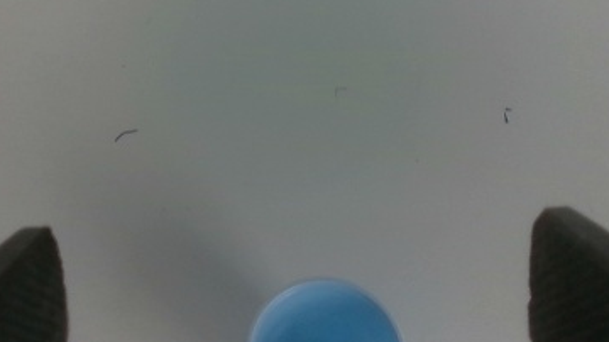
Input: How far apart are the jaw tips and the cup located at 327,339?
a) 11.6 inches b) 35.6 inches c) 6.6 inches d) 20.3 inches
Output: a
